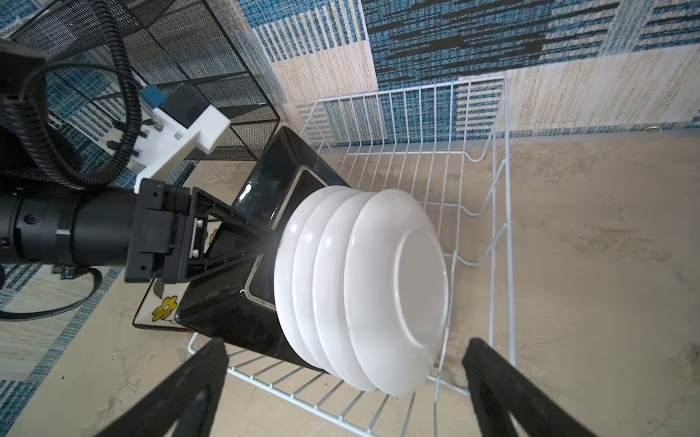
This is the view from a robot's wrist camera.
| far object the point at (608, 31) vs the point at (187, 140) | point at (608, 31) |
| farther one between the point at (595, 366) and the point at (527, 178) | point at (527, 178) |
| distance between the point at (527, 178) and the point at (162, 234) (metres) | 0.480 |
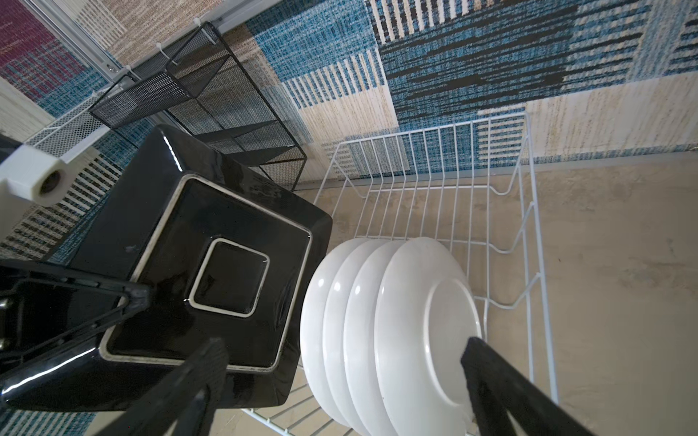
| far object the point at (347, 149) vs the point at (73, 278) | point at (347, 149) |
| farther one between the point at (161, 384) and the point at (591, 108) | point at (591, 108) |
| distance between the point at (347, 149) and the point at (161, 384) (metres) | 0.553 |
